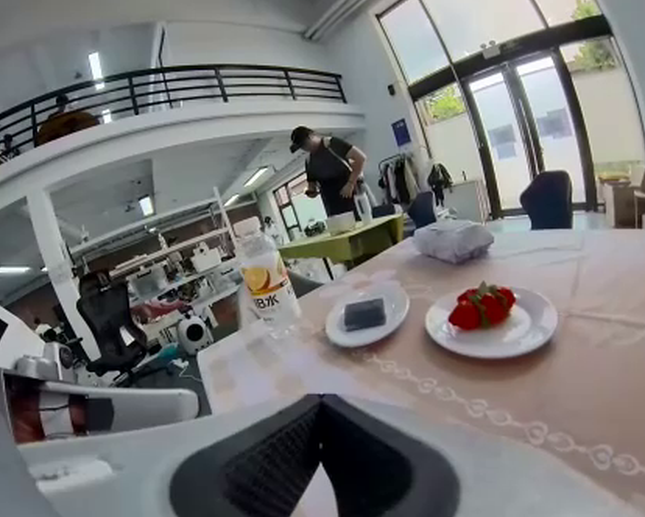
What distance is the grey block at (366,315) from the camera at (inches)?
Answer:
12.4 inches.
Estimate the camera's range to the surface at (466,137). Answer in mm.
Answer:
3408 millimeters.
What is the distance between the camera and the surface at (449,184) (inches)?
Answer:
137.8 inches.
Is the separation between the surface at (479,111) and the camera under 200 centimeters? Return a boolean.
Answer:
False
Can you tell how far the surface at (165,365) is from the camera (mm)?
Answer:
1976 millimeters.
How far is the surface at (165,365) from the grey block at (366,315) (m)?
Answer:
2.536 meters.
